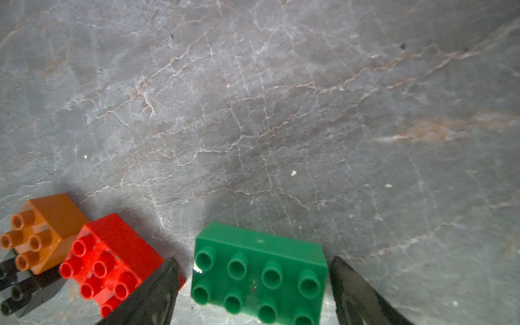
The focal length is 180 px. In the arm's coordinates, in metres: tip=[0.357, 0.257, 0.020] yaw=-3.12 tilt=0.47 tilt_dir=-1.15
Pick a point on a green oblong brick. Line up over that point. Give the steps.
Green oblong brick: pixel (259, 276)
Spot straight below the gripper: (255, 265)
Gap right in the image: about 0.004 m
Gap up in the image: about 0.002 m
Image right, in the arm's axes = (cos(yaw), sin(yaw)) = (cos(-3.12), sin(-3.12)) = (-1.000, -0.022)
Image up, in the arm's axes = (-sin(yaw), cos(yaw)) = (0.022, -1.000)
Move = gap right * image right + gap up * image up = 0.004 * (-1.000, -0.022) + 0.002 * (0.022, -1.000) = (-0.004, -0.002) m
New position = tip + move = (0.357, 0.257) + (-0.004, -0.002) = (0.353, 0.255) m
Length of the move = sqrt((-0.004)^2 + (-0.002)^2) = 0.004 m
Lined up before the move (within 0.02 m)? 0.004 < 0.02, so yes
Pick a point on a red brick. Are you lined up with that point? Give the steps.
Red brick: pixel (107, 267)
Spot straight below the gripper: (255, 265)
Gap right in the image: about -0.079 m
Gap up in the image: about -0.003 m
Image right, in the arm's axes = (cos(yaw), sin(yaw)) = (cos(-3.12), sin(-3.12)) = (-1.000, -0.022)
Image up, in the arm's axes = (-sin(yaw), cos(yaw)) = (0.022, -1.000)
Move = gap right * image right + gap up * image up = -0.079 * (-1.000, -0.022) + (-0.003) * (0.022, -1.000) = (0.079, 0.005) m
New position = tip + move = (0.357, 0.257) + (0.079, 0.005) = (0.436, 0.262) m
Length of the move = sqrt(0.079^2 + 0.005^2) = 0.079 m
Lined up (within 0.02 m)? 0.079 >= 0.02, so no
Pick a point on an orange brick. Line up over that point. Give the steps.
Orange brick: pixel (47, 225)
Spot straight below the gripper: (255, 265)
Gap right in the image: about -0.125 m
Gap up in the image: about 0.014 m
Image right, in the arm's axes = (cos(yaw), sin(yaw)) = (cos(-3.12), sin(-3.12)) = (-1.000, -0.022)
Image up, in the arm's axes = (-sin(yaw), cos(yaw)) = (0.022, -1.000)
Move = gap right * image right + gap up * image up = -0.125 * (-1.000, -0.022) + 0.014 * (0.022, -1.000) = (0.125, -0.011) m
New position = tip + move = (0.357, 0.257) + (0.125, -0.011) = (0.482, 0.246) m
Length of the move = sqrt(0.125^2 + (-0.011)^2) = 0.125 m
Lined up before the move (within 0.02 m)? 0.125 >= 0.02, so no
